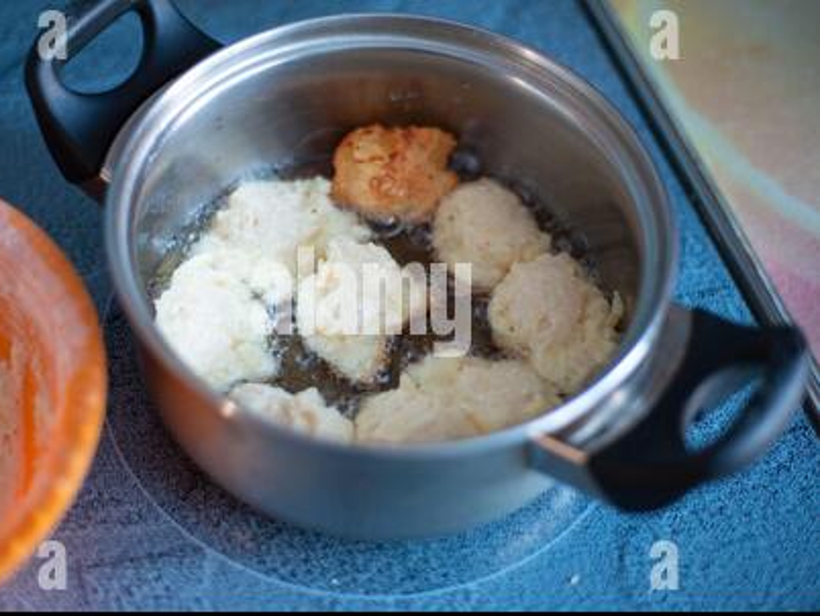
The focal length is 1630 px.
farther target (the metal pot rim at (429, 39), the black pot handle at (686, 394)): the metal pot rim
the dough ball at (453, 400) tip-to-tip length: 7 cm
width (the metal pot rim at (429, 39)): 21 cm
